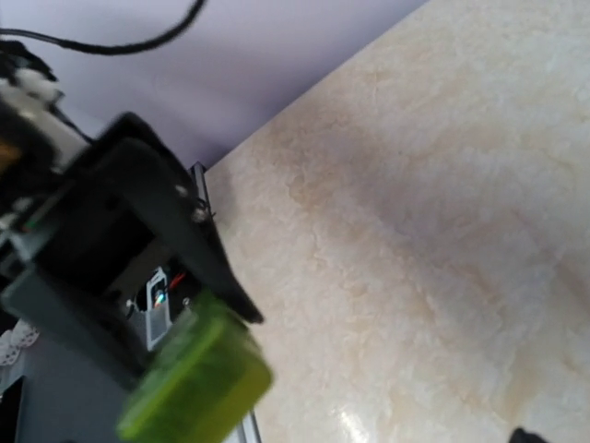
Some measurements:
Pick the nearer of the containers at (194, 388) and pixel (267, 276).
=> The containers at (194, 388)
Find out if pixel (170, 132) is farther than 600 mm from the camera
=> Yes
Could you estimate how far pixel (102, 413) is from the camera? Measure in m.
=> Roughly 0.543 m
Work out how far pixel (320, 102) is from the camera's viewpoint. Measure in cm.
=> Roughly 67.5 cm
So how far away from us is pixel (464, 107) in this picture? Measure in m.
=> Roughly 0.493 m
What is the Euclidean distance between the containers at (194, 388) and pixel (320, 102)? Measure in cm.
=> Roughly 60.7 cm
